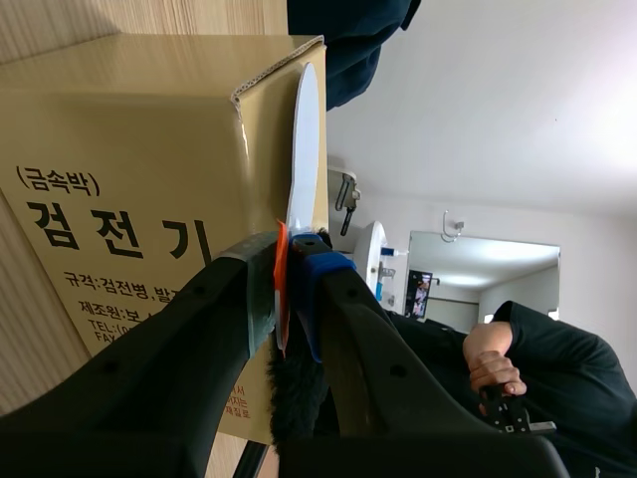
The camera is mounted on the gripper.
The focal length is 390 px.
> Which is further into the scene, the surface at <366, 402> or the surface at <36, 372>?
A. the surface at <36, 372>
B. the surface at <366, 402>
A.
> How far does the camera sit from the surface at <446, 297>?
A. 199.5 centimetres
B. 313.8 centimetres
B.
> For the surface at <460, 261> and the surface at <267, 152>, whose distance to the camera is larger?
A. the surface at <460, 261>
B. the surface at <267, 152>
A.
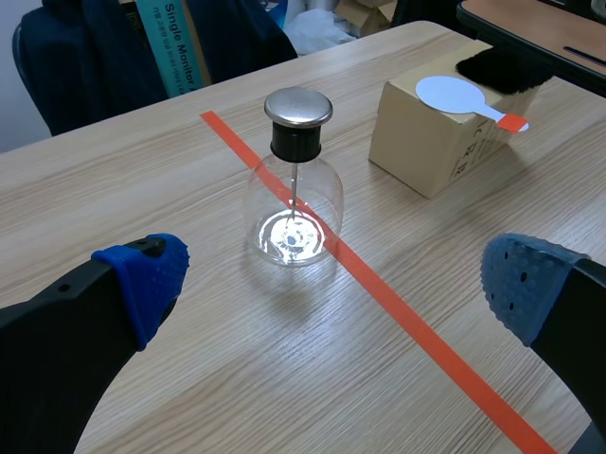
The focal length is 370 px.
> Which is further into the scene, the surface at <365, 84> or the surface at <188, 357>?
A. the surface at <365, 84>
B. the surface at <188, 357>
A.
> How far does the camera sit from the surface at <468, 20>?
A. 36.9 centimetres
B. 76.6 centimetres
B.
> For the surface at <106, 16> and the surface at <465, 411>, whose distance to the camera is larger?
A. the surface at <465, 411>
B. the surface at <106, 16>
B.
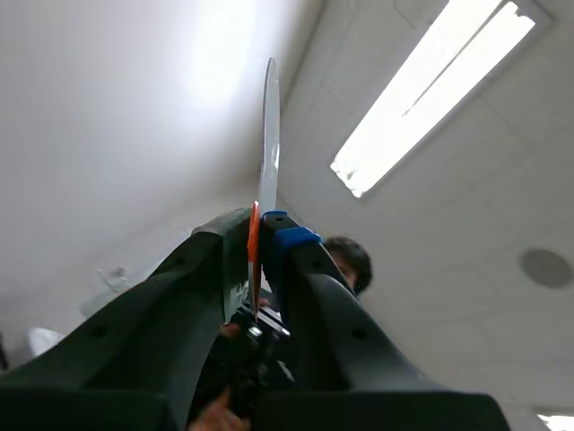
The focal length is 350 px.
> Which is further into the scene, the surface at <178, 145> or the surface at <440, 111>?
A. the surface at <178, 145>
B. the surface at <440, 111>
A.
> How far does the camera sit from the surface at <360, 175>?
A. 308.0 centimetres
B. 195.9 centimetres
B.
> For the surface at <234, 188> and the surface at <300, 304>, whose distance to the camera is larger?
A. the surface at <234, 188>
B. the surface at <300, 304>
A.
